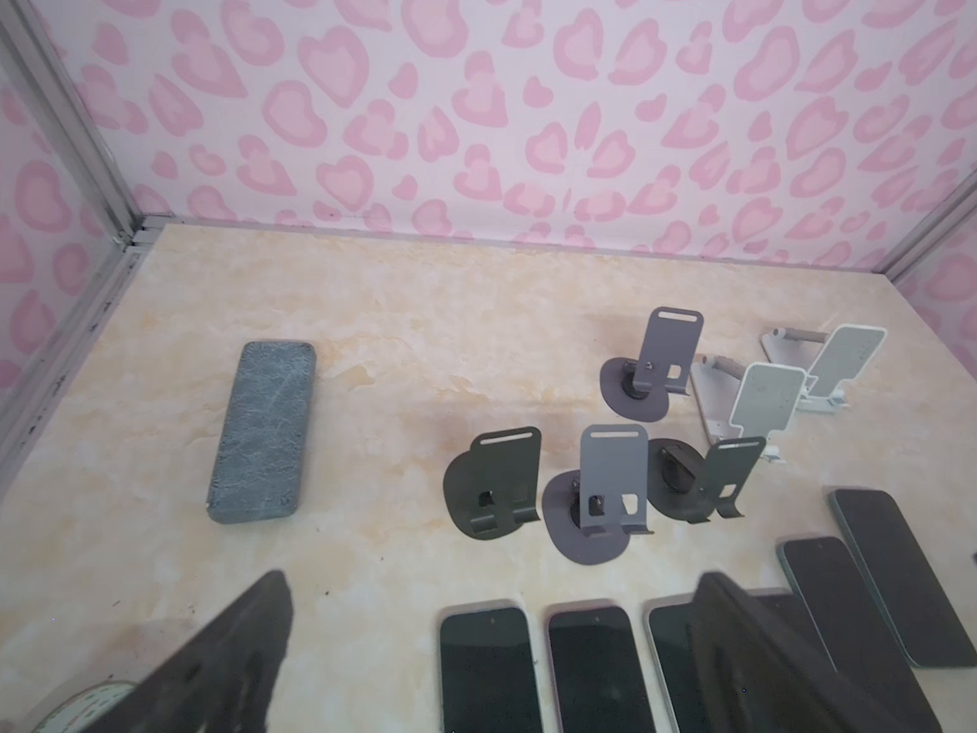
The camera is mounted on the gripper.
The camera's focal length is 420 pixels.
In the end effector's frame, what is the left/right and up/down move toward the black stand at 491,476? 4 millimeters to the right, 143 millimeters down
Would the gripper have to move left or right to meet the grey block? left
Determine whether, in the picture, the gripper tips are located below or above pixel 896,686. above
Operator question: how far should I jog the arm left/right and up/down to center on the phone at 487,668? 0 millimeters to the right, 257 millimeters down
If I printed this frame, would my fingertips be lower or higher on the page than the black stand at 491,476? lower
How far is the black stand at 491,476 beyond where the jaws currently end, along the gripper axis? 197 millimeters
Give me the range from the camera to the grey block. 360 millimeters
